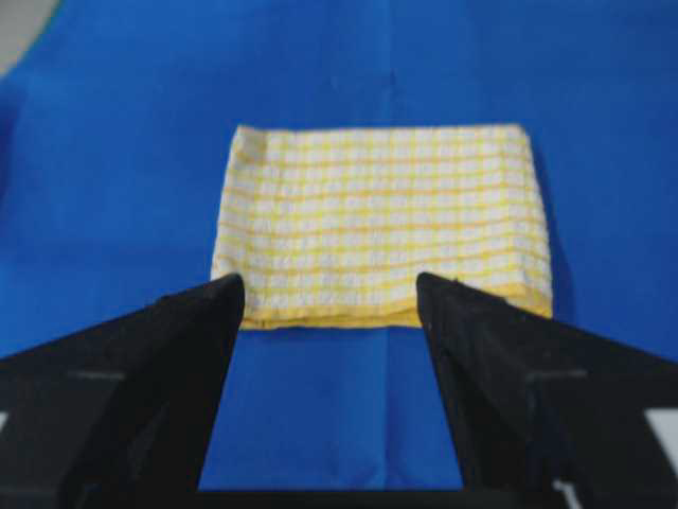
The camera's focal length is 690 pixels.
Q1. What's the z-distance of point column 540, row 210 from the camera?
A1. about 37.6 cm

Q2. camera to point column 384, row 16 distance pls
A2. about 50.9 cm

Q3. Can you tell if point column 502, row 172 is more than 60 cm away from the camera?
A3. no

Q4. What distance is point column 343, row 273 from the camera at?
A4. about 37.4 cm

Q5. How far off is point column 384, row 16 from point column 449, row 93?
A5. about 10.1 cm

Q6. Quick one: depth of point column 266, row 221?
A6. about 39.8 cm

